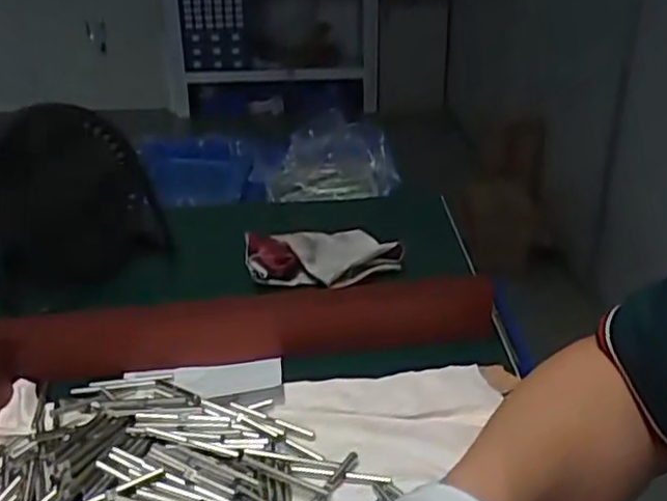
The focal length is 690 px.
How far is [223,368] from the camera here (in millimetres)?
454

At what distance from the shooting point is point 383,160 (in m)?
1.306

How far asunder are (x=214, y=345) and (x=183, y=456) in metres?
0.102

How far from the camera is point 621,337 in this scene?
33.1cm

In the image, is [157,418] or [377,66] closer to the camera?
[157,418]

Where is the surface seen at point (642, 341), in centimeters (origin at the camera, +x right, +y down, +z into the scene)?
(14.2, 4.2, 31.8)

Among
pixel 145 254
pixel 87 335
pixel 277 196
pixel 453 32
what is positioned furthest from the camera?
pixel 453 32

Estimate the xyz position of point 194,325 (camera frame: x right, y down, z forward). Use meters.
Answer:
(-0.091, 0.049, 0.448)

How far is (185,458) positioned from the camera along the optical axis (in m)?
0.357

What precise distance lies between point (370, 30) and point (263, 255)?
1774 millimetres

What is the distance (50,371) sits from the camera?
44.6cm

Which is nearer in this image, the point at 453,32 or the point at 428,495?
the point at 428,495

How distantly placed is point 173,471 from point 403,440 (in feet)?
0.408

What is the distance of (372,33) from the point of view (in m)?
2.194

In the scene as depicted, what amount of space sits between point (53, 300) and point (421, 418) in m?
0.353

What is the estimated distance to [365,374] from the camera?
1.447ft

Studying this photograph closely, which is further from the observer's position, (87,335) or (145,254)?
(145,254)

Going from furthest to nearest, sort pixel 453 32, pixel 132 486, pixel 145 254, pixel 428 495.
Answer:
pixel 453 32
pixel 145 254
pixel 132 486
pixel 428 495

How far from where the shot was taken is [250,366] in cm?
45.7

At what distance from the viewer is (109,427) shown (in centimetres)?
38.1

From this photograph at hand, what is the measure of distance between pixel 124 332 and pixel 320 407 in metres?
0.142

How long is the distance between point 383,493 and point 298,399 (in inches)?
3.43

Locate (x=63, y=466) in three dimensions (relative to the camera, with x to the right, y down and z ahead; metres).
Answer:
(-0.135, 0.108, 0.341)
